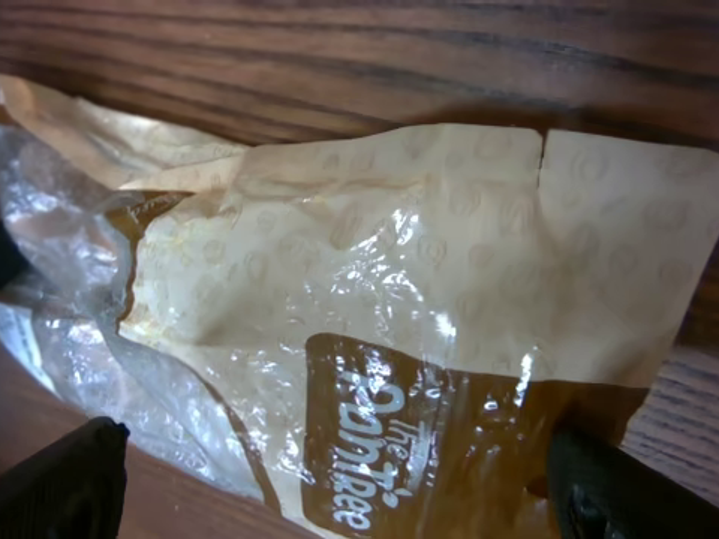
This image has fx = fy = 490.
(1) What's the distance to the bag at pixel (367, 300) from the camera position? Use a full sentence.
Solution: The bag at pixel (367, 300) sits 9.7 centimeters from the camera.
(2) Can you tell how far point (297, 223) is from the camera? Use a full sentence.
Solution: Relative to the camera, point (297, 223) sits at a depth of 10.2 centimeters.
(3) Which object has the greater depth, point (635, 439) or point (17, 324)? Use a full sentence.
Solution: Comparing point (17, 324) and point (635, 439), the more distant object is point (17, 324).
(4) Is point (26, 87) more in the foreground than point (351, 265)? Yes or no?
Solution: no
